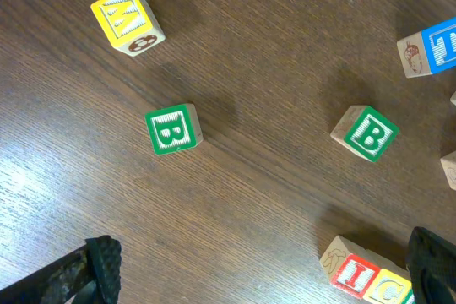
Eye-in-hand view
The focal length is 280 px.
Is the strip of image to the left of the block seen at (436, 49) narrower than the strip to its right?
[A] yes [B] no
[B]
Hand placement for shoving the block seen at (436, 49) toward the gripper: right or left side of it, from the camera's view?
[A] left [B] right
[B]
